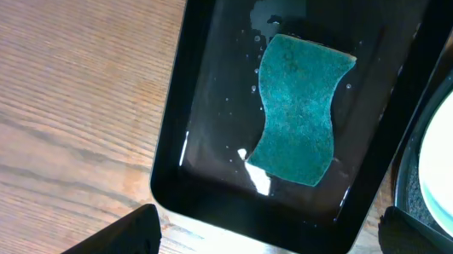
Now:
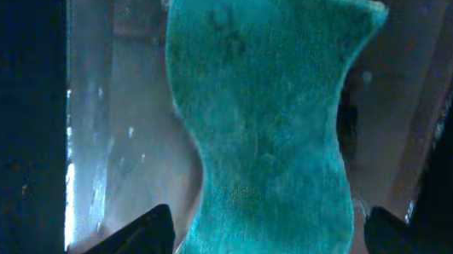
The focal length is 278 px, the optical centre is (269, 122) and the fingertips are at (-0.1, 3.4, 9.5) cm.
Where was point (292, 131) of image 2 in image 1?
[310, 107]
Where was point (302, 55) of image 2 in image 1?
[319, 75]
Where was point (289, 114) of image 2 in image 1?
[310, 99]
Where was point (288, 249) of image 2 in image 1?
[301, 161]
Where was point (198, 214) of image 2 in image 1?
[261, 141]
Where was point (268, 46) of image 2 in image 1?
[306, 69]
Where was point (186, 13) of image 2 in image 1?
[273, 51]
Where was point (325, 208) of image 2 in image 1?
[320, 144]
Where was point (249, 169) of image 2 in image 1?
[290, 120]
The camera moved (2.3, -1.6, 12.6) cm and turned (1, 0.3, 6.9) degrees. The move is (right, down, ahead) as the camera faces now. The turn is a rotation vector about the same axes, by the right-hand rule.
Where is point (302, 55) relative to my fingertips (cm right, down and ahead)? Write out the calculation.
In image 1: (319, 75)
Lens distortion: small
With the camera's turn undone = (319, 75) rotated by (-1, -0.3, -6.9) degrees = (312, 74)
Shift in y = 74 - 55 = 19 px
Pixels from centre = 74 - 122 = -48 px
Depth = (focal length × move down - pixels from centre × move ahead) / shift = (278 × (-1.6) - (-48) × 12.6) / 19 = (-444.8 - (-604.8)) / 19 = 160 / 19 = 8.4 cm
Right of the camera = (x - centre x) × depth / focal length = (302 - 269) × 8.4 / 278 = 1.0 cm
Down from the camera = (y - centre y) × depth / focal length = (55 - 122) × 8.4 / 278 = -2.0 cm
From the fingertips = (right, down, depth) - fingertips = (1.0, -2.0, 8.4) - (-0.1, 3.4, 9.5) = (1.1, -5.4, -1.1) cm
Would the fingertips close on that exact spot? no
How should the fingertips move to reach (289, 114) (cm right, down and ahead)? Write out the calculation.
In image 1: (310, 99)
Lens distortion: small, but the parallax is too slight for a reliable depth
Estimated depth ≈ 9.3 cm
Right of the camera = (x - centre x) × depth / focal length = (289 - 269) × 9.3 / 278 = 0.7 cm
Down from the camera = (y - centre y) × depth / focal length = (114 - 122) × 9.3 / 278 = -0.3 cm
From the fingertips = (right, down, depth) - fingertips = (0.7, -0.3, 9.3) - (-0.1, 3.4, 9.5) = (0.8, -3.7, -0.2) cm
Would the fingertips close on that exact spot? no
